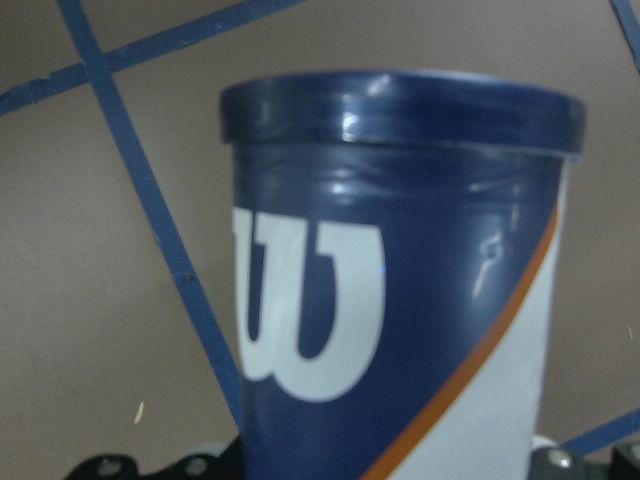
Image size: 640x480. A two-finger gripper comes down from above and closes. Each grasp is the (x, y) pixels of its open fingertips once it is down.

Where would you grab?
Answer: [[542, 130], [564, 74]]

